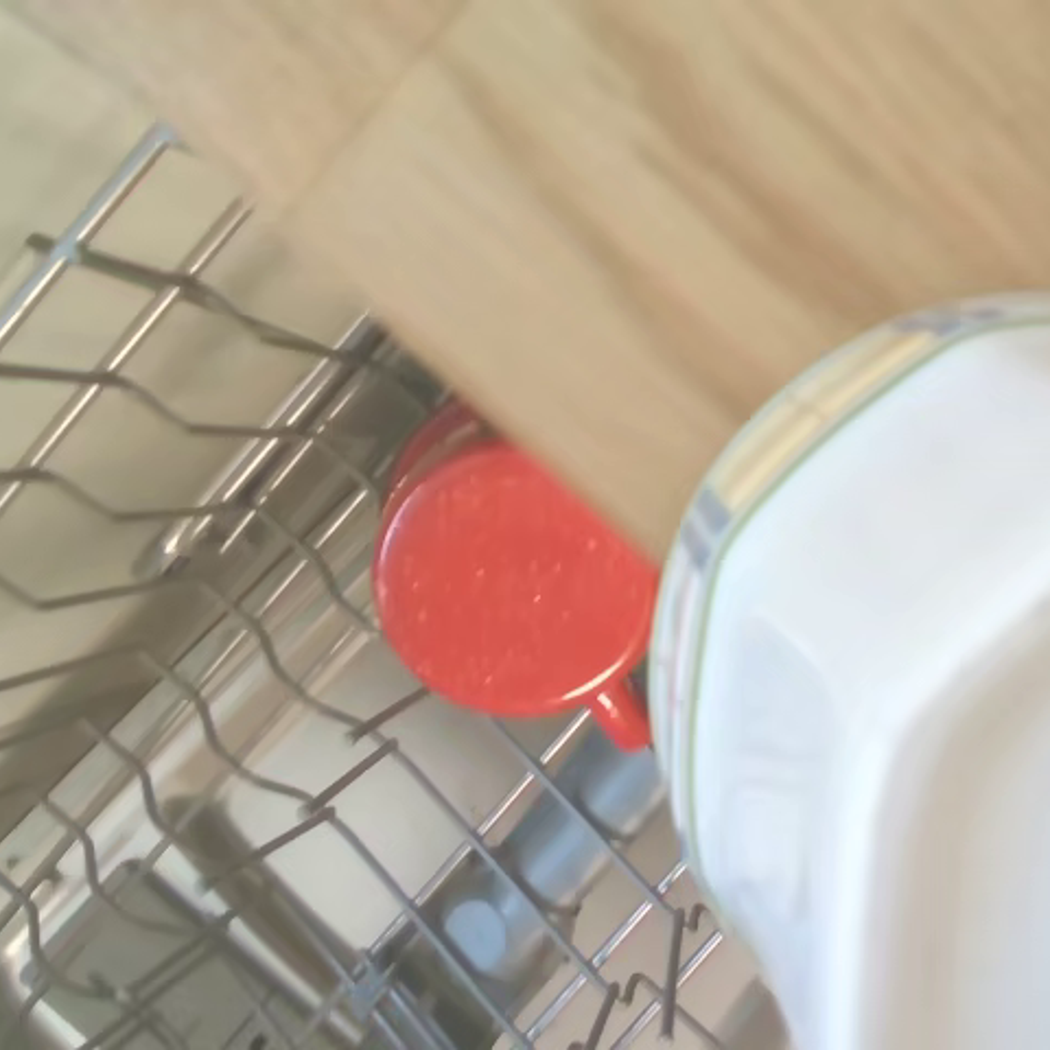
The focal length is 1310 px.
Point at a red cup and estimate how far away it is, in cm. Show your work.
Pixel: (512, 600)
Endpoints: (387, 501), (638, 696)
Size in the image = √((638 − 387)² + (696 − 501)²) = 318 px
Real size ≈ 8.8 cm
Distance from the camera = focal length × real size ÷ size in the image = 1310 × 8.8 ÷ 318 = 36.3 cm
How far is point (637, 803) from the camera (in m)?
0.427
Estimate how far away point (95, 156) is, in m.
0.397
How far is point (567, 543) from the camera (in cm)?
34.1
